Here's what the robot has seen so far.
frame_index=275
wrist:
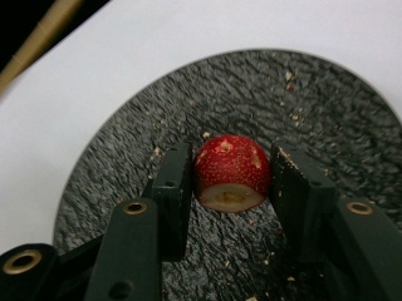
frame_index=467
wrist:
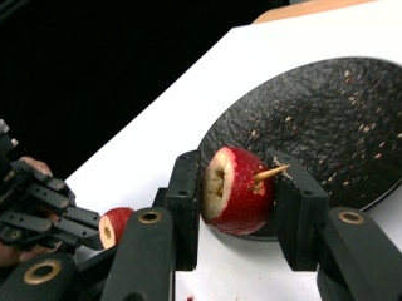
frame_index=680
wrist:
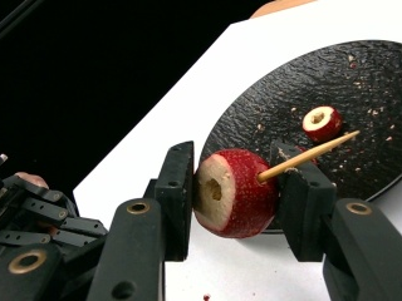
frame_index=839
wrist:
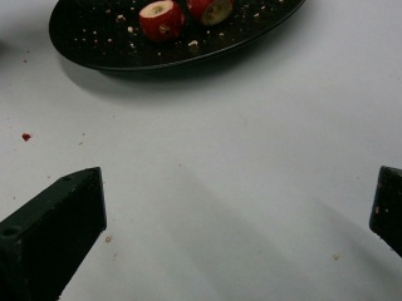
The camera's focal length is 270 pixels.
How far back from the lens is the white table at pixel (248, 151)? 0.142 meters.
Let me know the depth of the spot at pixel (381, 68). 0.155 meters.
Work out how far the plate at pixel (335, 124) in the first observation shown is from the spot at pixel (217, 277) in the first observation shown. 0.103 meters.
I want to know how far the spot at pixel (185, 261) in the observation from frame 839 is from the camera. 0.116 meters.
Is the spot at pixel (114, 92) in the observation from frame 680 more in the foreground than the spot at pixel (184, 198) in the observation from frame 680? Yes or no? No.
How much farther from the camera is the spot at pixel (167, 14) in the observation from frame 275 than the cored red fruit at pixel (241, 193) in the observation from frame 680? 0.281 meters.
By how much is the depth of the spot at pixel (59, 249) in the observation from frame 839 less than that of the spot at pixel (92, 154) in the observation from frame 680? 0.907 meters.
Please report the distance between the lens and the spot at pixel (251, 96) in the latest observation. 0.163 meters.
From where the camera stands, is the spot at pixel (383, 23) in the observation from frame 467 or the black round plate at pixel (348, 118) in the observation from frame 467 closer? The black round plate at pixel (348, 118) in the observation from frame 467.
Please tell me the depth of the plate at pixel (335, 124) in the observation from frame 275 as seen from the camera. 0.149 meters.
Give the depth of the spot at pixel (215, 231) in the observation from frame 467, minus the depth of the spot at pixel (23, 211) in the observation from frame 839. 0.179 meters.
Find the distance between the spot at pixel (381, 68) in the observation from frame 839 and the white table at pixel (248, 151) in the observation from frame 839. 0.096 meters.
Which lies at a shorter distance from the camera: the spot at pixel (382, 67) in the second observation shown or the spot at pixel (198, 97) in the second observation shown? The spot at pixel (382, 67) in the second observation shown.
